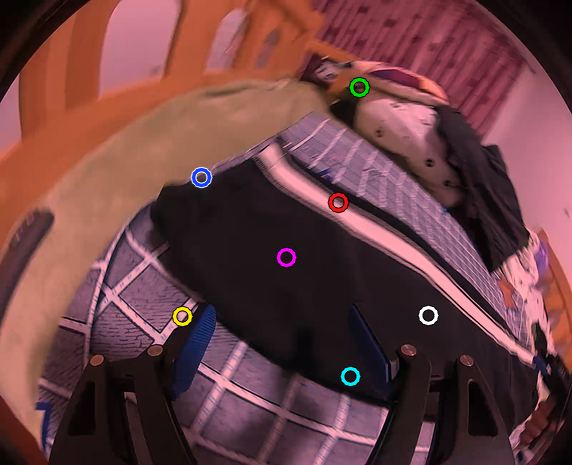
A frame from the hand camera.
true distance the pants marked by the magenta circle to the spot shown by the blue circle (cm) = 11.1
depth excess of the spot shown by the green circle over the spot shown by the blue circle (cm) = 35.7
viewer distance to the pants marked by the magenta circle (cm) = 18.2
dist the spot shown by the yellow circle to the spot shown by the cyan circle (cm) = 12.1
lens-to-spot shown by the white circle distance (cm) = 20.6
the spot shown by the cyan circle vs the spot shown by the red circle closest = spot shown by the cyan circle
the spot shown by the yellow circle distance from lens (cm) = 12.0
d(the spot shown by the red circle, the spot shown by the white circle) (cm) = 17.6
